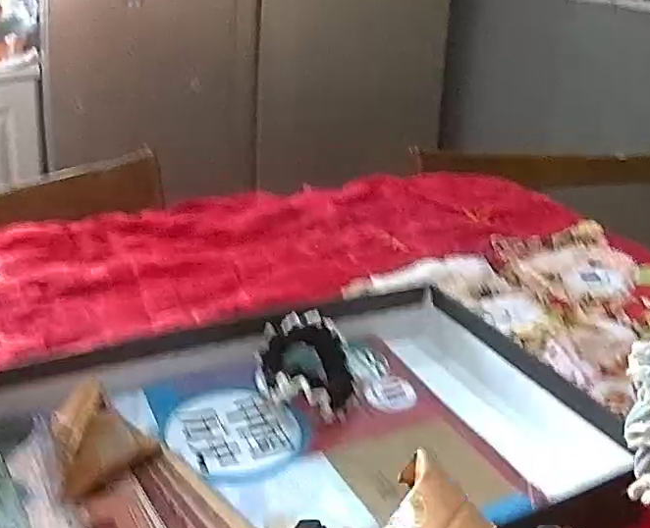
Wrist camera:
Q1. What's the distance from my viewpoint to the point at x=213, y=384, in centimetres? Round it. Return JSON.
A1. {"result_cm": 42}

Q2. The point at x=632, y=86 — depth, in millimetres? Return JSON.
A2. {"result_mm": 1274}

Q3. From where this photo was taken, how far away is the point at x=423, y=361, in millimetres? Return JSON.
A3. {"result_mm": 454}

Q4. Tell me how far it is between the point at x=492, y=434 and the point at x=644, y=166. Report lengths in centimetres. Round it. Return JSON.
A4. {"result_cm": 82}

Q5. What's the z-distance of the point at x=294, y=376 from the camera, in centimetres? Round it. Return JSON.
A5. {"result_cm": 39}

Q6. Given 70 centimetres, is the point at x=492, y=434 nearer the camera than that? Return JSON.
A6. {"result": true}

